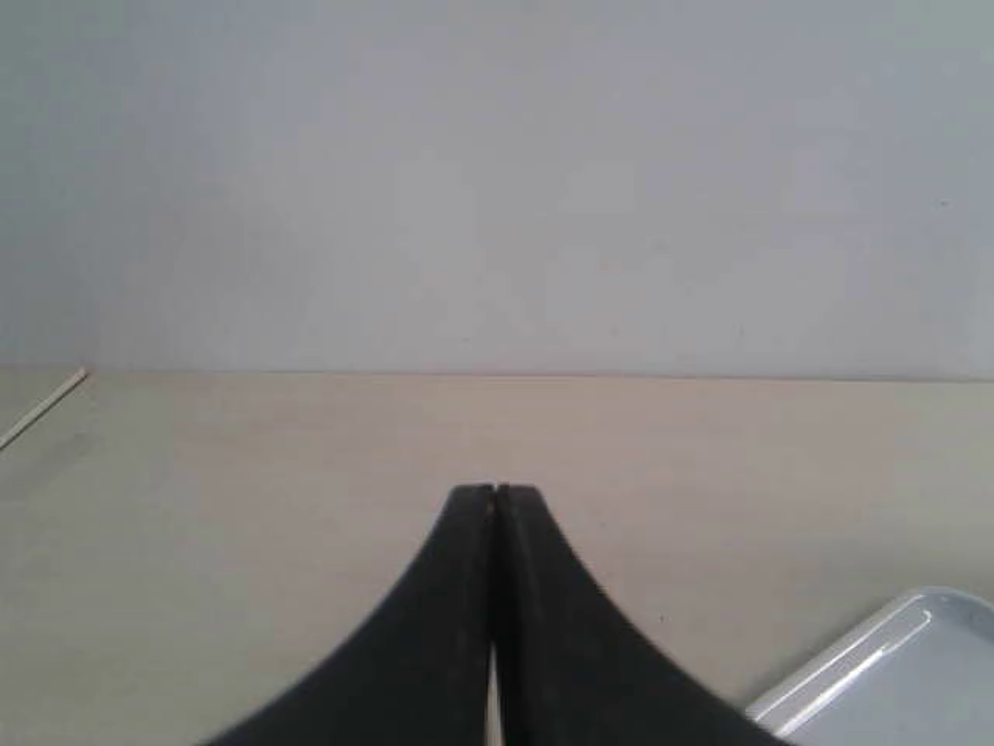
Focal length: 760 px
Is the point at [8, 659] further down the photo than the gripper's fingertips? yes
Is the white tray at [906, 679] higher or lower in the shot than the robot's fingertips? lower
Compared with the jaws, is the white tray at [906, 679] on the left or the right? right
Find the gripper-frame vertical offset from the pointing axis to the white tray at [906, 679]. 21.6 cm down
